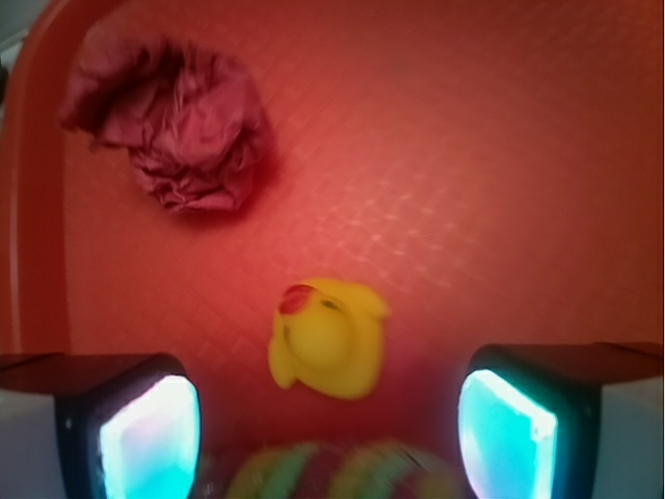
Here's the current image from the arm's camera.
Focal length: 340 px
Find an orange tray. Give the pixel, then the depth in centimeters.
(499, 156), 11 cm
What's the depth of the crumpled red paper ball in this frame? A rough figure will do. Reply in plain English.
Approximately 9 cm.
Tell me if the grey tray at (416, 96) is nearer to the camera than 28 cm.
I can't find the grey tray in this picture.
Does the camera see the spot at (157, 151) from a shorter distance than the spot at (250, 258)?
yes
